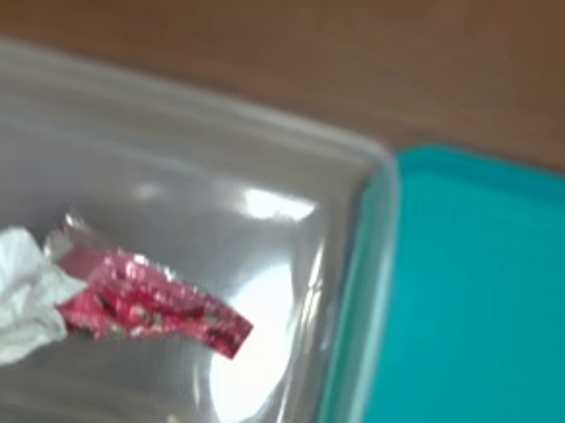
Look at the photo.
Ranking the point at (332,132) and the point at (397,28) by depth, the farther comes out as the point at (397,28).
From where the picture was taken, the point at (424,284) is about 42.2 cm away.
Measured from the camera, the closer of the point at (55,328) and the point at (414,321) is the point at (55,328).
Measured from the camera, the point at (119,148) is 39.8 cm away.
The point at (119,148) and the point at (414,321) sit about 22.1 cm from each other.
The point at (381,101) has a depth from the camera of 44.5 cm.
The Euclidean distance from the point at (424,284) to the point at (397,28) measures 18.1 cm.
